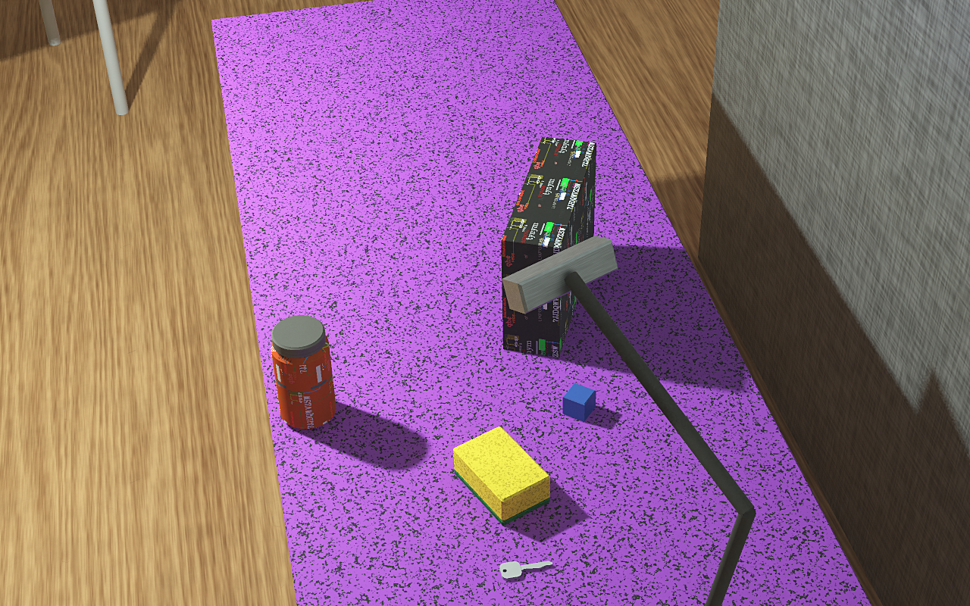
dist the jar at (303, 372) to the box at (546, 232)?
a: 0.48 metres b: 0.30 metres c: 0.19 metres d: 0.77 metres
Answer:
b
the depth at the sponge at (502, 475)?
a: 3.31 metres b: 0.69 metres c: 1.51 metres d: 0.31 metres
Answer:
c
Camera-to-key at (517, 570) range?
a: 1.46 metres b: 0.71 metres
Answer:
a
